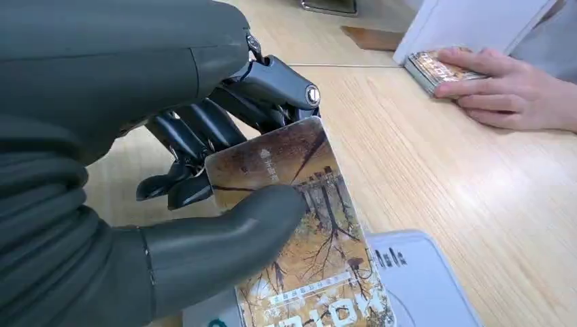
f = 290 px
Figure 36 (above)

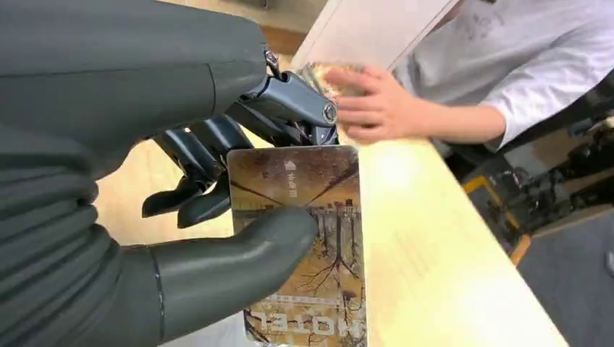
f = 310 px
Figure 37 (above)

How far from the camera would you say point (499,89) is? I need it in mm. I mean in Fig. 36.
254

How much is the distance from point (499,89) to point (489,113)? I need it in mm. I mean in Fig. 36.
22

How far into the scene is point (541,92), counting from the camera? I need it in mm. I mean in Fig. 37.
467

